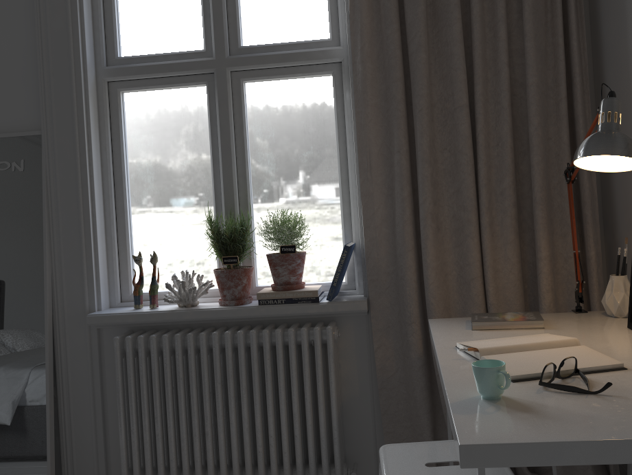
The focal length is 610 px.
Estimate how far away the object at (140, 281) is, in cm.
241.8
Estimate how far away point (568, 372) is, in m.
1.17
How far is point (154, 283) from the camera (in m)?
2.37
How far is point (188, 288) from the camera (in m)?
2.30
